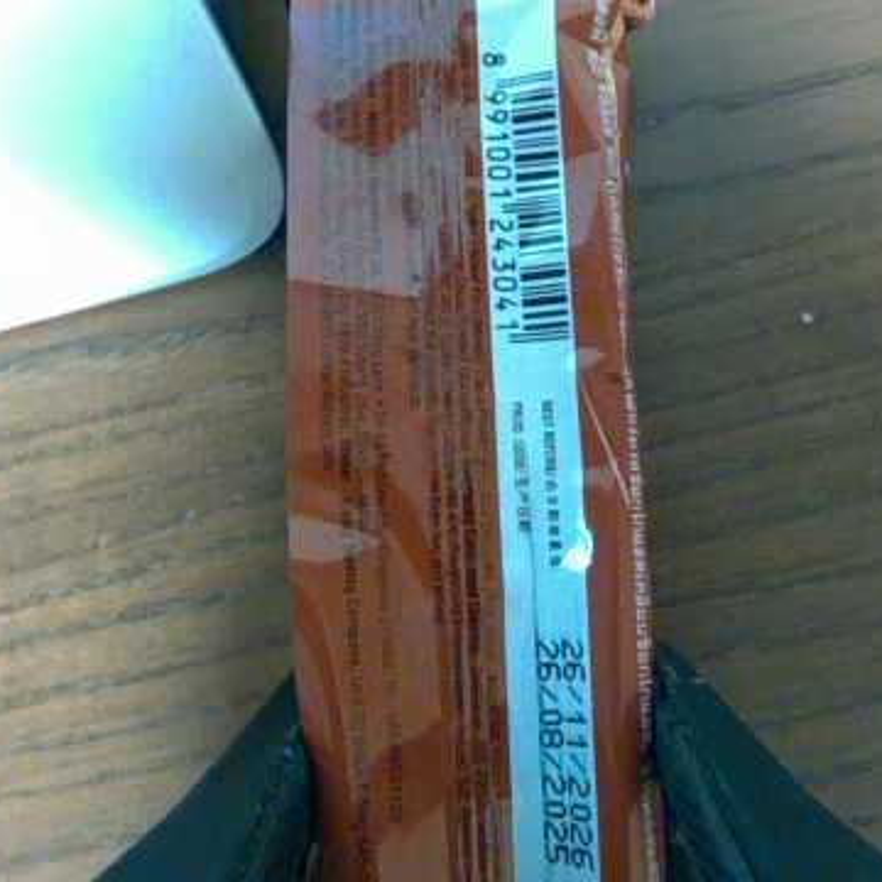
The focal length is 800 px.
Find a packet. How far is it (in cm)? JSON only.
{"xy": [466, 478], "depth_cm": 7.3}
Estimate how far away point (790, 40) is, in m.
0.116
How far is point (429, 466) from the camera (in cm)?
7.3
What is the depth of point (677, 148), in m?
0.114
